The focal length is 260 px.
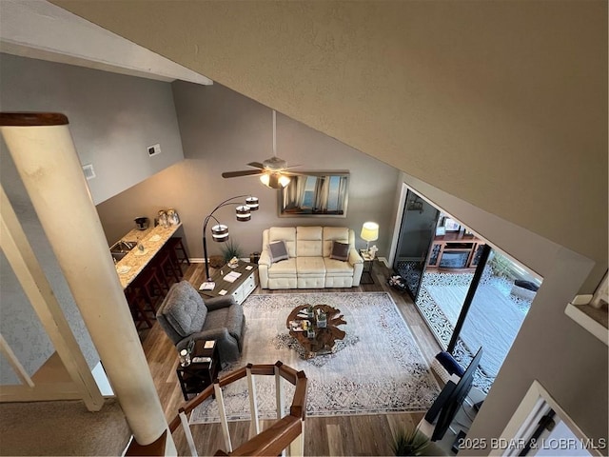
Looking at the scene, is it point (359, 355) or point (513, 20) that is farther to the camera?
point (359, 355)

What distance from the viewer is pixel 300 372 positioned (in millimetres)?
1182

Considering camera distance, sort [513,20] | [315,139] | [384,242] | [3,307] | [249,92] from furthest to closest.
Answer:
[384,242] > [315,139] > [3,307] > [249,92] > [513,20]

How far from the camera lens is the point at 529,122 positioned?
0.69m

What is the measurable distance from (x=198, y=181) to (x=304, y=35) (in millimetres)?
4782

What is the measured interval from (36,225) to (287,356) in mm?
3175

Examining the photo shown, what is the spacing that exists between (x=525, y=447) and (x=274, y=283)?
12.5ft

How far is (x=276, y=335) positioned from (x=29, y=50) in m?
3.90

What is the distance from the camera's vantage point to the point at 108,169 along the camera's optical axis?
2873 millimetres

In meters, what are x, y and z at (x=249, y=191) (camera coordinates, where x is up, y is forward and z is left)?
(0.73, 5.25, 1.10)

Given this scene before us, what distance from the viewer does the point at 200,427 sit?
2.89m

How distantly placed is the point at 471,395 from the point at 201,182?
524 cm

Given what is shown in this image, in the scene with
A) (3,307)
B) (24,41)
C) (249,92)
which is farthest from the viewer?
(24,41)

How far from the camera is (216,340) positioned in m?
3.31

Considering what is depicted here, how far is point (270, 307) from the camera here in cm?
455

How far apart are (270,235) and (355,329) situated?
240 cm

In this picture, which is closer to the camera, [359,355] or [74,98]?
[74,98]

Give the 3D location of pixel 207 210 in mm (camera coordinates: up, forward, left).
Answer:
(359, 5344, 1970)

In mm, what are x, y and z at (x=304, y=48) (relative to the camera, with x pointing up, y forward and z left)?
(545, 792, 1)

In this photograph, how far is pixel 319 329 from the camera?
3.72m

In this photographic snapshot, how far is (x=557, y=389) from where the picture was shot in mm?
1420

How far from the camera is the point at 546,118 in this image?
0.67 meters
